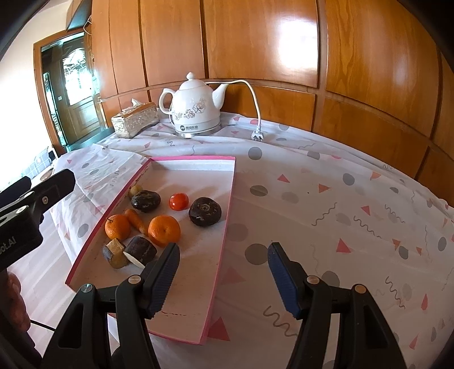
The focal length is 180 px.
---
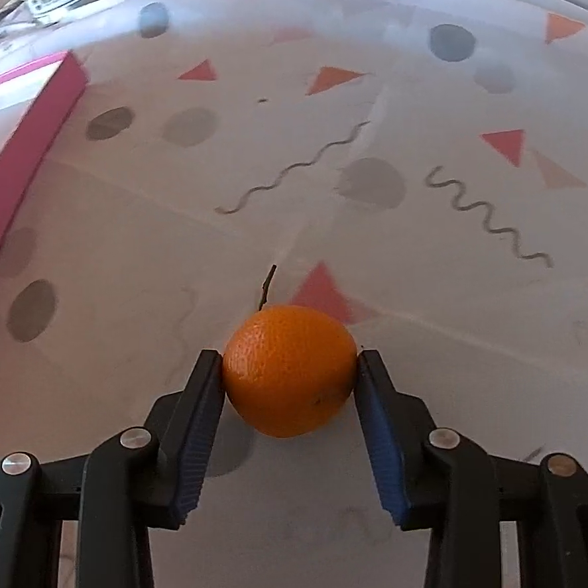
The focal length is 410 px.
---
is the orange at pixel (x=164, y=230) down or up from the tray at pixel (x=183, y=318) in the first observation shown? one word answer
Up.
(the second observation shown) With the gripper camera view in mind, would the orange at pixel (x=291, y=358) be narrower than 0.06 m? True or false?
True.
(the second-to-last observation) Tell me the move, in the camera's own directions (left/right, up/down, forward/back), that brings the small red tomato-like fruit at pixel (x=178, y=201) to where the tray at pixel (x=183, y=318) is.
Right 0.024 m / down 0.118 m / back 0.103 m.
